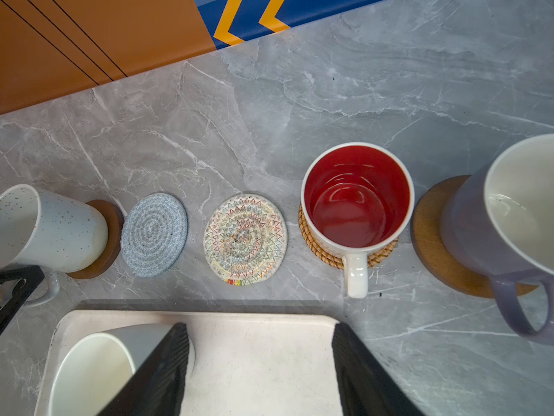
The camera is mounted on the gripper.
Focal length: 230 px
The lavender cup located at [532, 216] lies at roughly 21.6 cm from the camera.
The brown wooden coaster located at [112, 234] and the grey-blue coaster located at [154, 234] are 6.8 cm apart.
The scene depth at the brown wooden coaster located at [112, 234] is 32.0 cm.
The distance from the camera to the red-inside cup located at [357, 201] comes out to 26.4 cm.
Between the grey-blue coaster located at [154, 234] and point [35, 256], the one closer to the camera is point [35, 256].
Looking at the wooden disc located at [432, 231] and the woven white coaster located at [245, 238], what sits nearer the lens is the wooden disc.
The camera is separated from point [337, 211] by 26.7 cm.
